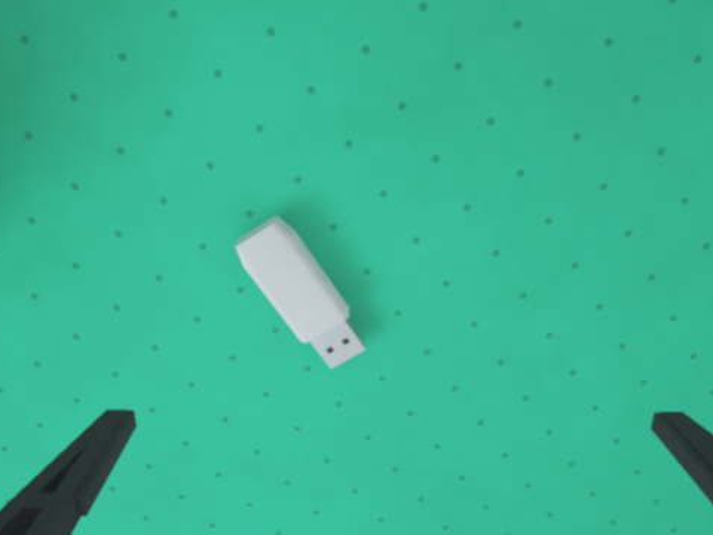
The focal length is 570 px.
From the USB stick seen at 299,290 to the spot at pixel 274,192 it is 27mm.
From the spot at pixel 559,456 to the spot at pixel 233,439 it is 107mm.
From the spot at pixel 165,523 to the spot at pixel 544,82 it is 183mm.
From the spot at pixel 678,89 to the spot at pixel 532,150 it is 37mm.
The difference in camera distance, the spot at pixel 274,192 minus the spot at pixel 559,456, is -41mm.
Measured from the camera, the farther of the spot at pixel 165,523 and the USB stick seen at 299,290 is the spot at pixel 165,523.
